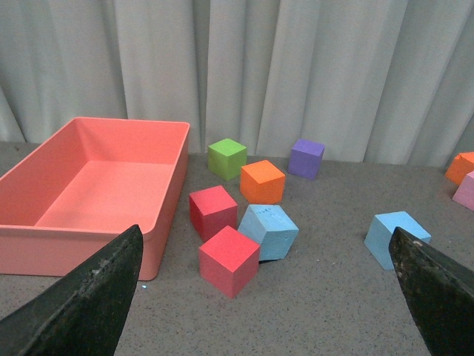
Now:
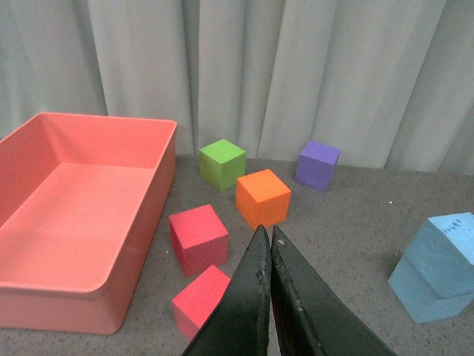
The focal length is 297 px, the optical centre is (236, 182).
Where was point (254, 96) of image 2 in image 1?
[252, 102]
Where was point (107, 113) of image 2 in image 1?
[126, 119]
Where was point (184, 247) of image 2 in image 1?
[203, 214]
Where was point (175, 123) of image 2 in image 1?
[188, 124]
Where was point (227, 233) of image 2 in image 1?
[236, 205]
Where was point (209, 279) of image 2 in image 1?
[226, 234]
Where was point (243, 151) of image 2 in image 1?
[244, 147]
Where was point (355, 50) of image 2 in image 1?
[333, 63]
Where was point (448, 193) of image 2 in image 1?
[415, 180]
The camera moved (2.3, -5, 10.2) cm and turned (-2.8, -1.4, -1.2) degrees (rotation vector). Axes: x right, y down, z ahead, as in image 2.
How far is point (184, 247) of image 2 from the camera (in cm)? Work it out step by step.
In image 1: (203, 214)
Lens distortion: small
With the camera's turn undone = (203, 214) rotated by (2.8, 1.4, 1.2) degrees = (210, 199)
Disparity in y = 199 - 247 = -48 px
Pixels from centre = 199 - 182 = 17 px
Depth = (focal length * move down - pixels from centre * move ahead) / disparity = (297 * (-5) - 17 * 10.2) / (-48) = (-1485 - 173.4) / (-48) = -1658.4 / (-48) = 34.6 cm
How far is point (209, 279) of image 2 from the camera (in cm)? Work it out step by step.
In image 1: (226, 234)
Lens distortion: small
With the camera's turn undone = (226, 234) rotated by (2.8, 1.4, 1.2) degrees = (232, 219)
Disparity in y = 219 - 279 = -60 px
Pixels from centre = 219 - 182 = 37 px
Depth = (focal length * move down - pixels from centre * move ahead) / disparity = (297 * (-5) - 37 * 10.2) / (-60) = (-1485 - 377.4) / (-60) = -1862.4 / (-60) = 31.0 cm
